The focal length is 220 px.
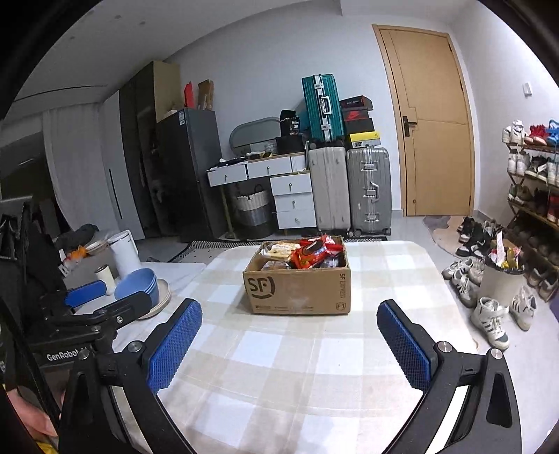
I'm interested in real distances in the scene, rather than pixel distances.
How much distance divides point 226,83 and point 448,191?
3.025m

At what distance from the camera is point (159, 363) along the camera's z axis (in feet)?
0.197

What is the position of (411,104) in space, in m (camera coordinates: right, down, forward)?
(1.311, -1.448, 1.661)

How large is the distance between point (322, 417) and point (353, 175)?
5.875ft

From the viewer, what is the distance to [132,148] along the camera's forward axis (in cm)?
231.4

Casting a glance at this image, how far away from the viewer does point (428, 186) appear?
204.1 centimetres

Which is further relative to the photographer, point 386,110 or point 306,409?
point 386,110

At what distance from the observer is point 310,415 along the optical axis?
243 mm

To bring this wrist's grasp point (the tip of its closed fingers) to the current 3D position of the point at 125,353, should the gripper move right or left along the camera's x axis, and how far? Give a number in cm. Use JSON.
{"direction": "left", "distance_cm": 6.4}

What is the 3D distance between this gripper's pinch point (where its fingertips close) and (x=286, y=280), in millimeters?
281

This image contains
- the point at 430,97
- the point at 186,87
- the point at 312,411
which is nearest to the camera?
the point at 312,411

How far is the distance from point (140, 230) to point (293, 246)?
3.339m

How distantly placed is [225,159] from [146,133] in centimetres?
122.7

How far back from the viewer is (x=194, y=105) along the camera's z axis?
2.191 metres

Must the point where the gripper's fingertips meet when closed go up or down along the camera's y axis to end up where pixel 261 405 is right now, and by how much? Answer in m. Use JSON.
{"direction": "down", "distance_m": 0.226}

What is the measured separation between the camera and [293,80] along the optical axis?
190.0 cm

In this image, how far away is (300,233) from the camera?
215.3cm

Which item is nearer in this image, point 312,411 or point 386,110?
point 312,411

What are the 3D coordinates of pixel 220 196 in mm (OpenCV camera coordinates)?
(-799, -534, 2427)

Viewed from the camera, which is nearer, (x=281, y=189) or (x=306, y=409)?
(x=306, y=409)

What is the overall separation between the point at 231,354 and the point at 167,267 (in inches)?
29.92

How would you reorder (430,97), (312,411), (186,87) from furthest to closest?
(186,87) → (430,97) → (312,411)

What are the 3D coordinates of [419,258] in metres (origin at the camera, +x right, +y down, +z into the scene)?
(0.398, 0.054, 0.565)

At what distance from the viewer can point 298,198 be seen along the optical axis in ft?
6.494

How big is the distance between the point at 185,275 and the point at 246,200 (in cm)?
135.2

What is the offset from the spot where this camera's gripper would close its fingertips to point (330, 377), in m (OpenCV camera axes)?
(0.070, 0.192, 0.173)

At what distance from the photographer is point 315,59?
1714 mm
